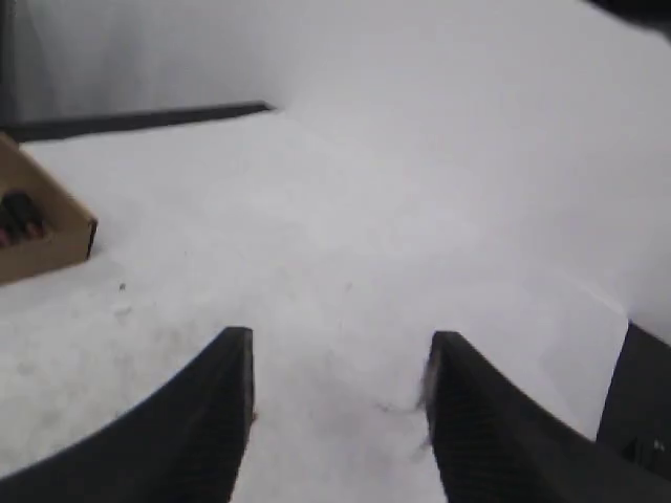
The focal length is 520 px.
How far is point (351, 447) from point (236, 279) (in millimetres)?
182

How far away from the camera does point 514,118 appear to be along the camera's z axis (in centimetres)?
66.0

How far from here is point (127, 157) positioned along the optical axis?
0.586 metres

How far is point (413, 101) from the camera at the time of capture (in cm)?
73.2

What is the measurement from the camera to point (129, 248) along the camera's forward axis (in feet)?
1.486

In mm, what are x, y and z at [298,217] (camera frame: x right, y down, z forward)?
(-44, -14, 597)

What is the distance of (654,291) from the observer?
0.641 meters

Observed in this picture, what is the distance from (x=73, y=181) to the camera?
51.2cm

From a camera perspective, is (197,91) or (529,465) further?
(197,91)

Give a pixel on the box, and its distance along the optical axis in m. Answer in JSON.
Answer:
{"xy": [47, 240], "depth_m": 0.378}

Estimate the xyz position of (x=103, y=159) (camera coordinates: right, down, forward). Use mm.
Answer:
(-254, -76, 568)

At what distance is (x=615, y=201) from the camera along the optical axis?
62.9cm

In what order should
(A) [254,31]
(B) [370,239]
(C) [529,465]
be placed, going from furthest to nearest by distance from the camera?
1. (A) [254,31]
2. (B) [370,239]
3. (C) [529,465]

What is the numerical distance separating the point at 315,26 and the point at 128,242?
1.562ft

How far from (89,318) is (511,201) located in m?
0.535

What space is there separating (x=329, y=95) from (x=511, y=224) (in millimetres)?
337

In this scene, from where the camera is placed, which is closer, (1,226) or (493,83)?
(1,226)

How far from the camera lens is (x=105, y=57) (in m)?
1.060
